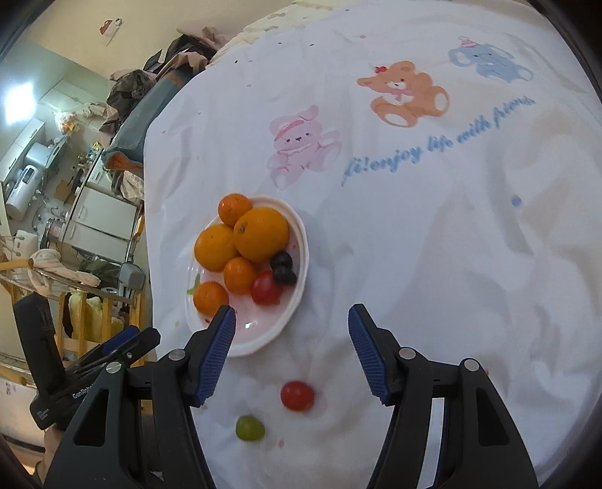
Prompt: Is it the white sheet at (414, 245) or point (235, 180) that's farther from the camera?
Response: Point (235, 180) is further away.

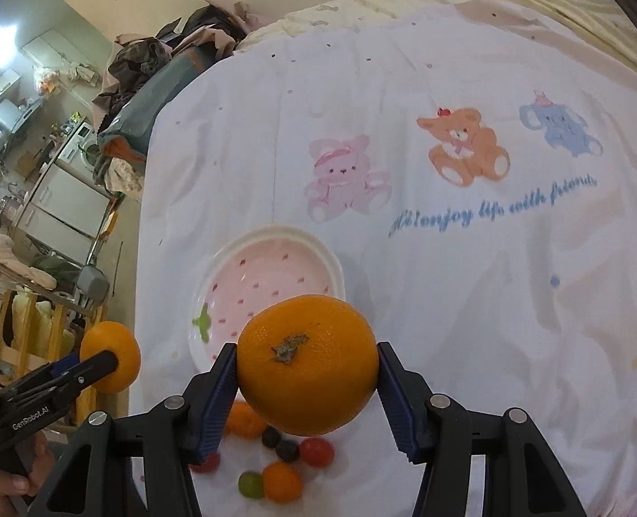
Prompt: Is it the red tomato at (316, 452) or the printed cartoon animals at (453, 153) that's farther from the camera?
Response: The printed cartoon animals is further away.

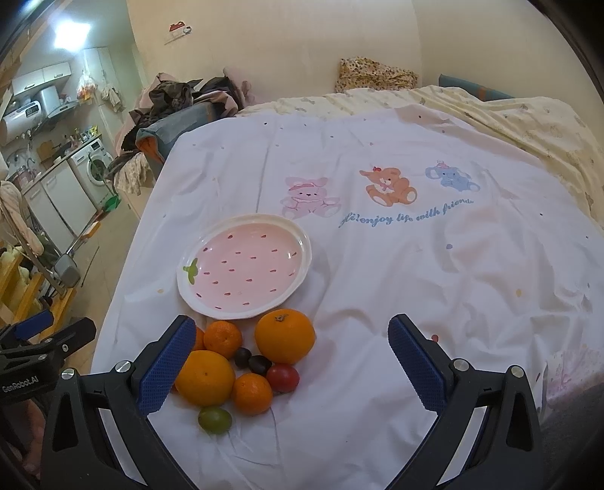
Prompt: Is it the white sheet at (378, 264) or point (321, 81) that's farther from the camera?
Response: Point (321, 81) is further away.

